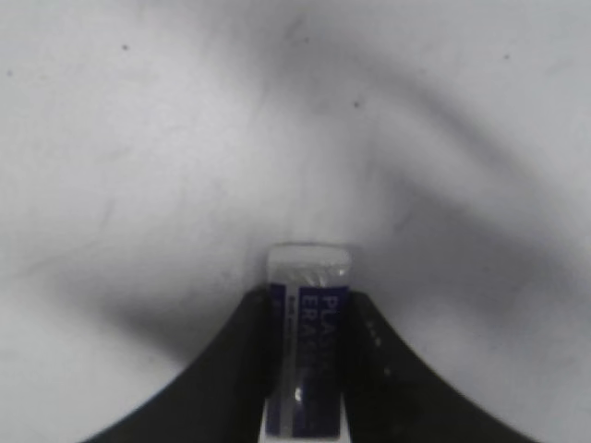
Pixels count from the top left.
> Between the point at [251, 345] and the point at [500, 257], which is nearer the lens?
Options: the point at [500, 257] | the point at [251, 345]
the point at [251, 345]
> Measure the straight-line distance from the eraser seen at [309, 355] to the point at [489, 272].
Options: 2.1 inches | 3.4 inches
2.1 inches
> does the eraser seen at [309, 355] exceed 7 inches in distance from the camera
Options: No | Yes
No
> The point at [90, 54] and the point at [268, 220]: distance?
Options: 2.3 inches | 1.5 inches
2.3 inches
